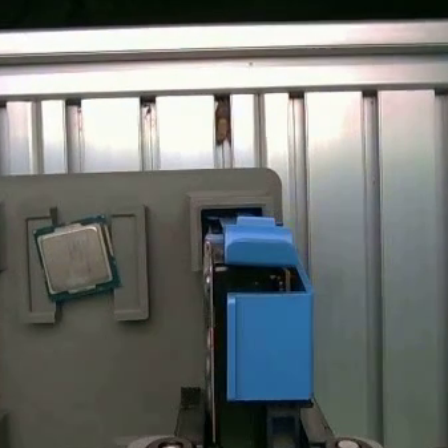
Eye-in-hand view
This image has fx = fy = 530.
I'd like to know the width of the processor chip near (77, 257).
3.5 cm.
